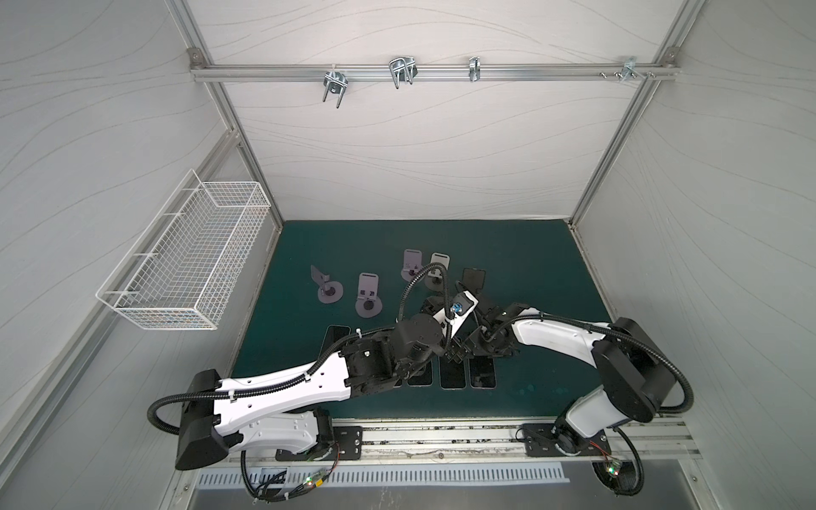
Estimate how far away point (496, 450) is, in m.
0.74
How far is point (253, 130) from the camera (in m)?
0.97
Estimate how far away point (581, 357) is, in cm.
52.1
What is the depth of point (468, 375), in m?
0.85
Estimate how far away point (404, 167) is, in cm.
108.7
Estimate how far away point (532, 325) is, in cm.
60.3
